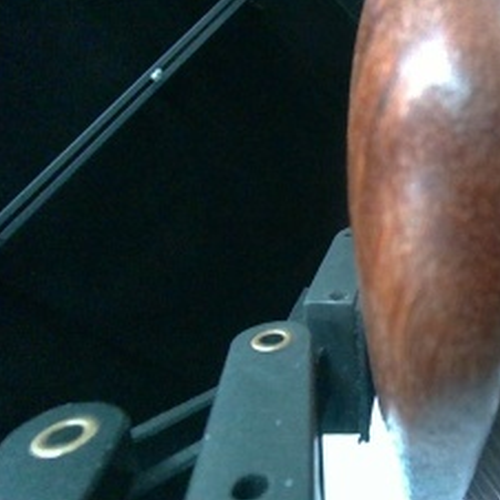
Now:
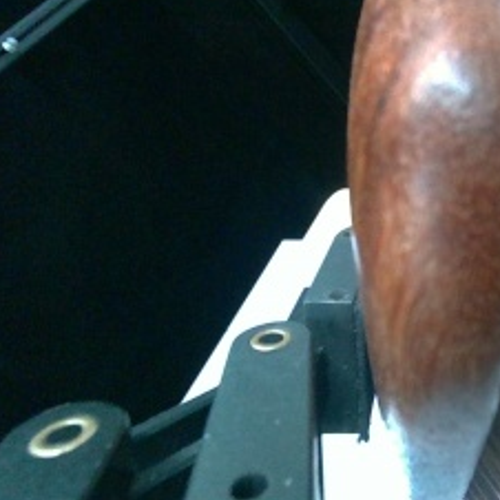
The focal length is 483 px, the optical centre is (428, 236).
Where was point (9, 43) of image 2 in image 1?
[156, 73]
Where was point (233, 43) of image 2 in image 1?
[333, 59]
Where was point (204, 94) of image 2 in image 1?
[308, 107]
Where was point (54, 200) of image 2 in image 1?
[186, 204]
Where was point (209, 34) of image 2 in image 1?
[312, 53]
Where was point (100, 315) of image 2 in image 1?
[220, 306]
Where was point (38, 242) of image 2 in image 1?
[174, 241]
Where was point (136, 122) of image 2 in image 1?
[251, 135]
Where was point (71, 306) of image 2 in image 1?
[198, 297]
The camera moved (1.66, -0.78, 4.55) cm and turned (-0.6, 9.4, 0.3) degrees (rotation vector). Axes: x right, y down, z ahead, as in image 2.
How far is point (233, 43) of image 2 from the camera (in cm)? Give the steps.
Match in image 1: (333, 59)
Lens distortion: small
With the camera's turn undone = (333, 59) rotated by (0.6, -9.4, -0.3) degrees = (246, 45)
Disparity in x = 246 - 233 = 13 px
Pixels from centre = 246 - 428 = -182 px
Depth = (focal length * move right - pixels from centre * move ahead) / disparity = (483 * 1.66 - (-182) * 4.55) / 13 = (801.78 - (-828.1)) / 13 = 1629.88 / 13 = 125.4 cm
